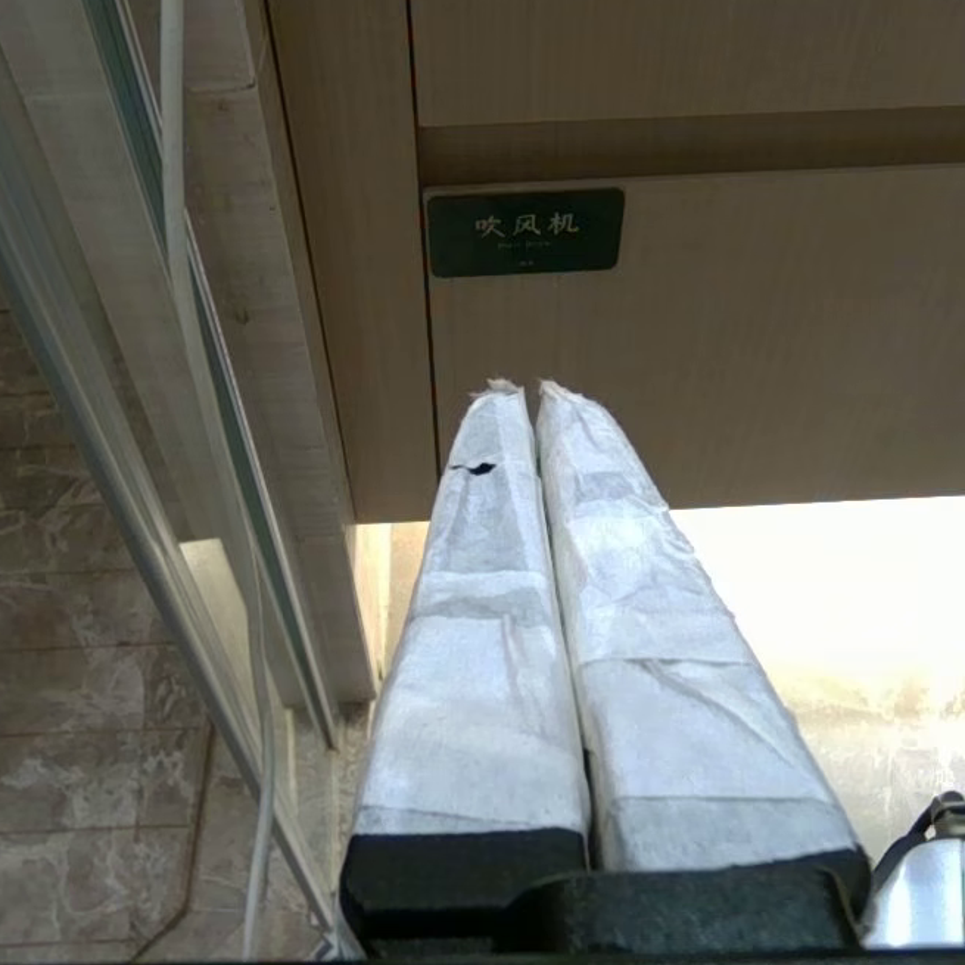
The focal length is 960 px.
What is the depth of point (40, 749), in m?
0.756
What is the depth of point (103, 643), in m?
0.821
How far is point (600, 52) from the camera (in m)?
0.418
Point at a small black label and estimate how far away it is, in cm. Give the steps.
Position in the image: (525, 232)
Edges: (425, 237), (623, 228)
Apparent size = √((623 − 425)² + (237 − 228)²) = 198 px
Physical size ≈ 10.1 cm
Depth = focal length × physical size / apparent size = 960 × 10.1 / 198 = 49.0 cm
